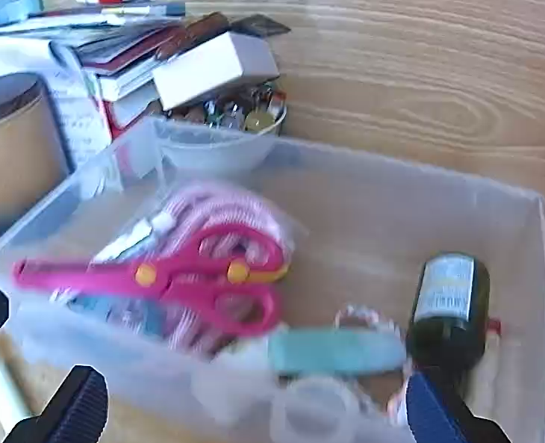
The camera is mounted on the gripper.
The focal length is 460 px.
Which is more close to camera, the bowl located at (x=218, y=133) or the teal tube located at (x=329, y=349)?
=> the teal tube
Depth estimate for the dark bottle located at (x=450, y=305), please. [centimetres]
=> 20.6 centimetres
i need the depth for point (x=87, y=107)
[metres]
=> 0.330 metres
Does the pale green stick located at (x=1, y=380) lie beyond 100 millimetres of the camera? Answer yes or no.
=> yes
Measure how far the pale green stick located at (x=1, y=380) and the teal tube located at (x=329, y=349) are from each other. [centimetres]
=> 17.8 centimetres
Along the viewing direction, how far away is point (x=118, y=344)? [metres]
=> 0.165 metres
